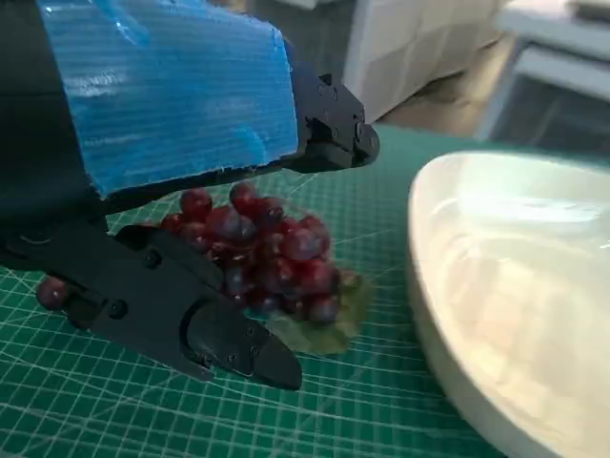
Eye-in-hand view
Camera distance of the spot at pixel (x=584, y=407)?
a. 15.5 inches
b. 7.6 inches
b. 7.6 inches
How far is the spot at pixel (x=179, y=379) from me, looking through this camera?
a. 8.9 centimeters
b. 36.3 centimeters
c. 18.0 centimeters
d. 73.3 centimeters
c. 18.0 centimeters
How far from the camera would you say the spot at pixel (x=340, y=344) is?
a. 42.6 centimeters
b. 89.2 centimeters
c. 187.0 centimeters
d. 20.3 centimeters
d. 20.3 centimeters
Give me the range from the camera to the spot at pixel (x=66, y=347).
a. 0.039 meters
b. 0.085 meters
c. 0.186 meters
c. 0.186 meters
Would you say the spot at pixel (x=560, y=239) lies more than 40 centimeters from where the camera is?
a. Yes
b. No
b. No
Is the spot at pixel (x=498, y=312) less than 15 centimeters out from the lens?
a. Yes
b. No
b. No
